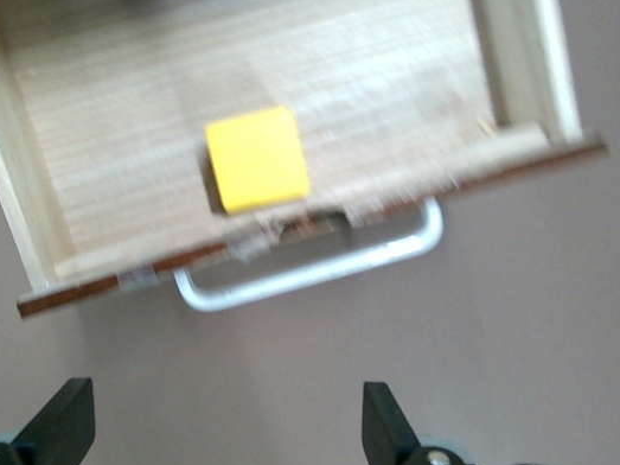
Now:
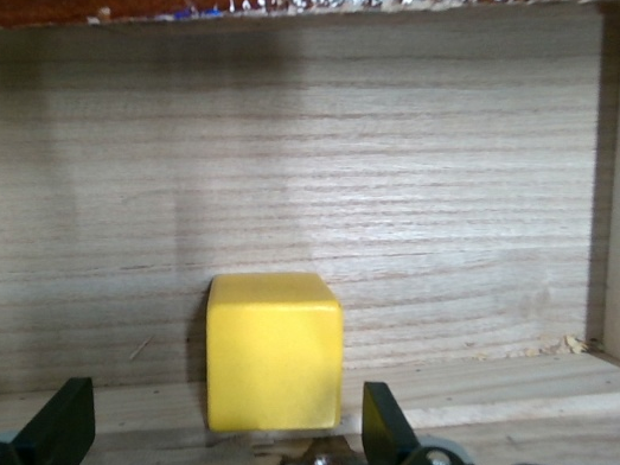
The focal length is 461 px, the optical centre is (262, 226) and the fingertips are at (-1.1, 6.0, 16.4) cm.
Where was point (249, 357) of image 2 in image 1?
[238, 156]
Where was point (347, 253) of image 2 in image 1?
[301, 97]
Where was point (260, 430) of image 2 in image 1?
[258, 207]
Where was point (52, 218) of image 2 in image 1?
[98, 120]
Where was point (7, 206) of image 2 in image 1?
[67, 119]
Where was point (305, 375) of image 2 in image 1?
[277, 160]
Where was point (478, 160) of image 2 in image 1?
[380, 11]
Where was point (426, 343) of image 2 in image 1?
[376, 152]
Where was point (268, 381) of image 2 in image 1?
[254, 169]
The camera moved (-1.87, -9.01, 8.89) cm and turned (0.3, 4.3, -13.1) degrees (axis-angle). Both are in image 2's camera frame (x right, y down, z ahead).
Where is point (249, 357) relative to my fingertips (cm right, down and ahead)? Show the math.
Same point in image 1: (238, 156)
Lens distortion: small
With the camera's turn undone = (238, 156) rotated by (-0.3, -4.3, 13.1) degrees = (220, 150)
Parallax in y = 150 - 357 = -207 px
Pixels from centre = 150 - 226 = -76 px
Depth = (focal length * move down - pixels from centre * move ahead) / parallax = (461 * (-9.01) - (-76) * 8.89) / (-207) = (-4153.61 - (-675.64)) / (-207) = -3477.97 / (-207) = 16.8 cm
Right of the camera = (x - centre x) * depth / focal length = (249 - 262) * 16.8 / 461 = -0.5 cm
Down from the camera = (y - centre y) * depth / focal length = (357 - 226) * 16.8 / 461 = 4.8 cm
From the fingertips = (right, down, depth) - fingertips = (-0.5, 4.8, 16.8) - (-1.1, 6.0, 16.4) = (0.6, -1.2, 0.4) cm
Between the fingers? maybe
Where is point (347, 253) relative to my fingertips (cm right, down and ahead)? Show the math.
Same point in image 1: (301, 97)
Lens distortion: small
With the camera's turn undone = (301, 97) rotated by (-0.3, -4.3, 13.1) degrees = (294, 109)
Parallax in y = 109 - 253 = -144 px
Pixels from centre = 109 - 226 = -117 px
Depth = (focal length * move down - pixels from centre * move ahead) / parallax = (461 * (-9.01) - (-117) * 8.89) / (-144) = (-4153.61 - (-1040.13)) / (-144) = -3113.48 / (-144) = 21.6 cm
Right of the camera = (x - centre x) * depth / focal length = (347 - 262) * 21.6 / 461 = 4.0 cm
Down from the camera = (y - centre y) * depth / focal length = (253 - 226) * 21.6 / 461 = 1.3 cm
From the fingertips = (right, down, depth) - fingertips = (4.0, 1.3, 21.6) - (-1.1, 6.0, 16.4) = (5.1, -4.7, 5.2) cm
Between the fingers? no
